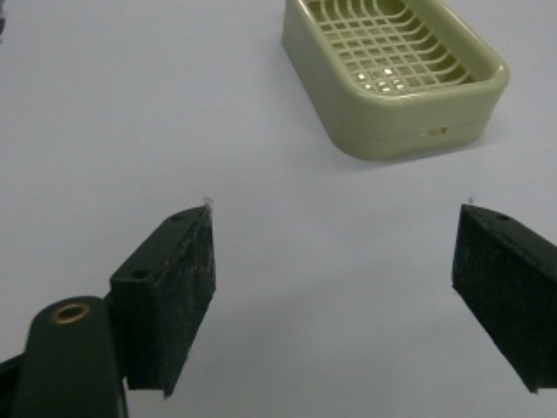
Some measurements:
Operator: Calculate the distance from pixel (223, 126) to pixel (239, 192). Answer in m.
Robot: about 0.043 meters
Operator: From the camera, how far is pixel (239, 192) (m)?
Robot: about 0.168 meters
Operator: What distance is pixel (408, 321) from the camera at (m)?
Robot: about 0.135 meters
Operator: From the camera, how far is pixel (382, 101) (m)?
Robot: about 0.158 meters
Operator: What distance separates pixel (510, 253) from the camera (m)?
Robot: about 0.077 meters
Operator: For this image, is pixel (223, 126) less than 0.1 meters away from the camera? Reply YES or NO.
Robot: NO
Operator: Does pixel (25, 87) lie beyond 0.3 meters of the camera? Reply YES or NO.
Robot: NO
